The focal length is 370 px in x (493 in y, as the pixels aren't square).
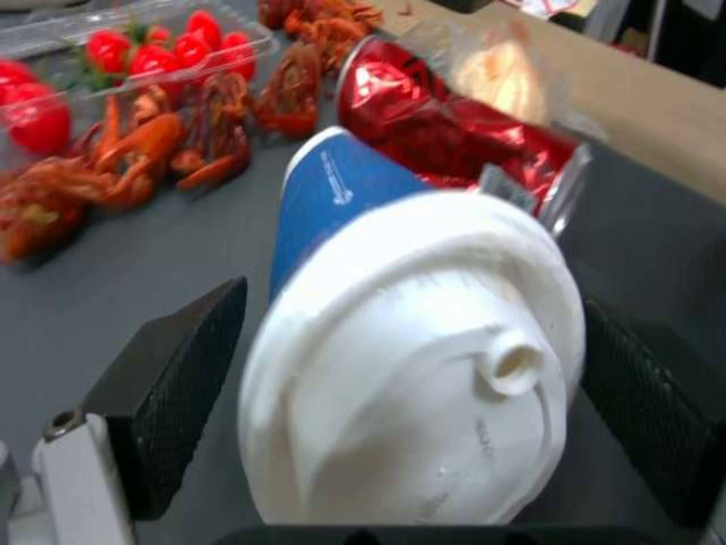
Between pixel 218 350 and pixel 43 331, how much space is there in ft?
0.425

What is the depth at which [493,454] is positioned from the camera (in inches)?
3.67

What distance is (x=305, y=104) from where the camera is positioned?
0.274 metres

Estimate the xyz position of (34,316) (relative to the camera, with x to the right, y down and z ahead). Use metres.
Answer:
(-0.156, 0.016, 0.173)

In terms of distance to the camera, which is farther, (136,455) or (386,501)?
(386,501)

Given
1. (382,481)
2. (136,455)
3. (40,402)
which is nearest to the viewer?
(136,455)

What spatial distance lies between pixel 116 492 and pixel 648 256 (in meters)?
0.303

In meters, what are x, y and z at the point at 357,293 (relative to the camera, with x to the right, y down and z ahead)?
(-0.002, 0.004, 0.084)

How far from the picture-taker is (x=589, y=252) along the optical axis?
0.802ft

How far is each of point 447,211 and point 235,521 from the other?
111 millimetres

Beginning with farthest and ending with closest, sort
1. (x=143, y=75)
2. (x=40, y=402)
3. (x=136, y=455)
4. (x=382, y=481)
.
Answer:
(x=143, y=75) > (x=40, y=402) > (x=382, y=481) > (x=136, y=455)

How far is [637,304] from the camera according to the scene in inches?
8.60

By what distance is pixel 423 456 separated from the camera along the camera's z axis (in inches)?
3.48

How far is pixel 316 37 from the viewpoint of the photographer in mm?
338

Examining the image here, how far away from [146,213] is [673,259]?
13.51 inches

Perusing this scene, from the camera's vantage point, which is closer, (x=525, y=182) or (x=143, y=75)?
(x=525, y=182)

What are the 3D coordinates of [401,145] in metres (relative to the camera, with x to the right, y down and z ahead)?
(0.022, -0.056, 0.221)

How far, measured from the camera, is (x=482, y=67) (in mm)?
262

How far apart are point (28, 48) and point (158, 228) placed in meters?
0.229

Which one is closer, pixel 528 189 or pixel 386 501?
pixel 386 501

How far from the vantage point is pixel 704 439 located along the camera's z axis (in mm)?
69

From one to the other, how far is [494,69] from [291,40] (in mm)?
203

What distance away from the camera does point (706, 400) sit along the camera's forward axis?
7.2 centimetres
